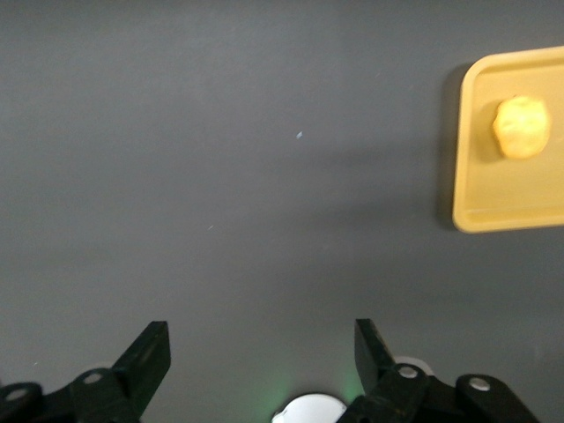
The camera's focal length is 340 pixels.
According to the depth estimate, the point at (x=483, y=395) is 9.3 cm from the camera.
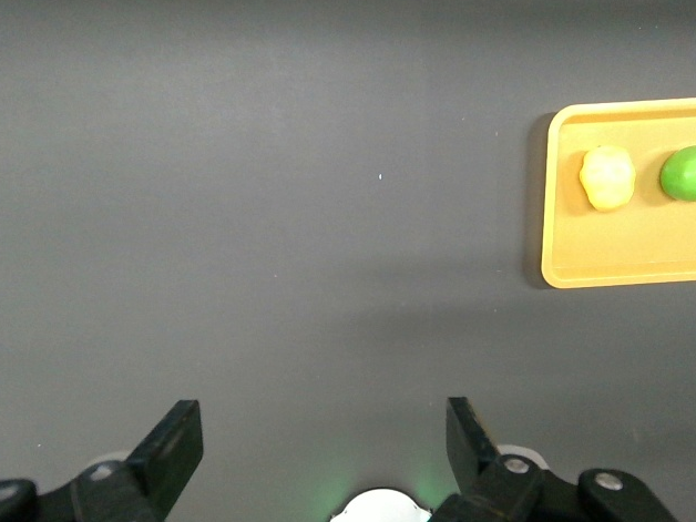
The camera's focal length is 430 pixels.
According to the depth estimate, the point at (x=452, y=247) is 65.8 cm from the camera.
